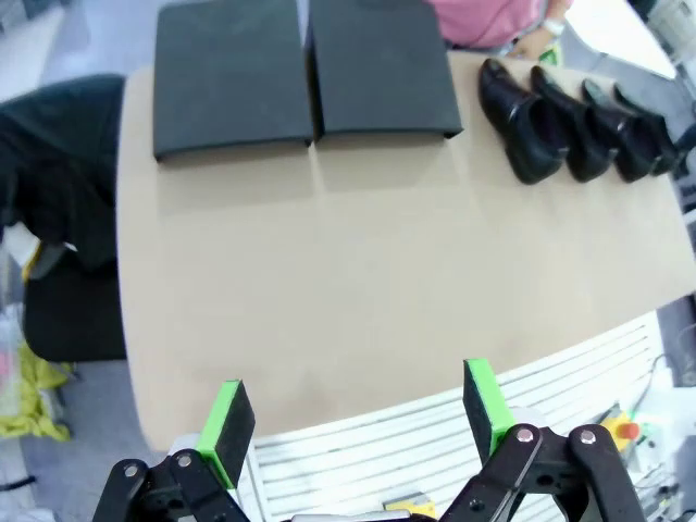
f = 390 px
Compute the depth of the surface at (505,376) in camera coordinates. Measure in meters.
I'd say 0.693 m.

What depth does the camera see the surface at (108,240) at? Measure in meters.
I'd say 0.826 m.

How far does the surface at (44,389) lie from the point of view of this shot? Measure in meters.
Close to 1.006 m.

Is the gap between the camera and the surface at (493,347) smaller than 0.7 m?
yes

